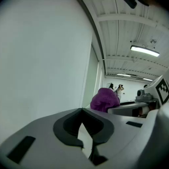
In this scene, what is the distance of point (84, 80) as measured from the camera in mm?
856

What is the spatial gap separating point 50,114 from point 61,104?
140 millimetres

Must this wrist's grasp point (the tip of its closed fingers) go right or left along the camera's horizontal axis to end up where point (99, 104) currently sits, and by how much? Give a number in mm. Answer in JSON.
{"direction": "right", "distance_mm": 38}

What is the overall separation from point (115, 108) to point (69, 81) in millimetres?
501

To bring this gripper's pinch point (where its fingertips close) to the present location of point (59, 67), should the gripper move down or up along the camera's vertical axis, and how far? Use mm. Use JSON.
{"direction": "up", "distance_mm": 200}

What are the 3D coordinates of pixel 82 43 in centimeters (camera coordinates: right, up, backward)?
(-3.0, 64.3, -64.0)

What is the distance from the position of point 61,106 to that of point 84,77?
56.9 cm

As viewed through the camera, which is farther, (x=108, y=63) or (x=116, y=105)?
(x=108, y=63)

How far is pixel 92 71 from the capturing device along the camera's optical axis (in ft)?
6.803

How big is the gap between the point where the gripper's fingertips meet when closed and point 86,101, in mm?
1946

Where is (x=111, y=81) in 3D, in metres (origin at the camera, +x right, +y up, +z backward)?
(2.697, 0.316, -4.757)

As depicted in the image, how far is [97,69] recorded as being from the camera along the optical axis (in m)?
2.773

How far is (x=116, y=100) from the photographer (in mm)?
110

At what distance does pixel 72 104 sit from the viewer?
623 millimetres

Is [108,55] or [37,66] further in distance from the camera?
[108,55]

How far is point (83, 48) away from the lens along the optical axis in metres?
0.703

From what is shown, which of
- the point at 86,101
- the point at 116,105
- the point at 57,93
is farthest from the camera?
the point at 86,101

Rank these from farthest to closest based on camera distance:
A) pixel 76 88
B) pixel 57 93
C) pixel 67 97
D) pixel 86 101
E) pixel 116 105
pixel 86 101
pixel 76 88
pixel 67 97
pixel 57 93
pixel 116 105

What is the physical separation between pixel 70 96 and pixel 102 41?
2298 mm

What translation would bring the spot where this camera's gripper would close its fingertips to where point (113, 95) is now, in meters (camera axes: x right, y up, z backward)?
(0.070, 0.025, -0.004)

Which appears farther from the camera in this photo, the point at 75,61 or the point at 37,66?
the point at 75,61

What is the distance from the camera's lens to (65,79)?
481mm

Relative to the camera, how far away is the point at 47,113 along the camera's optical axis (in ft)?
1.034

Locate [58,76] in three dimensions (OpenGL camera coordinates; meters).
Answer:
(-0.226, 0.069, -0.401)

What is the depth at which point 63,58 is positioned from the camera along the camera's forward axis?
1.340 feet

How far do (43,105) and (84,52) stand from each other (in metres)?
0.865

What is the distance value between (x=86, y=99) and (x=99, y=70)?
1868 mm
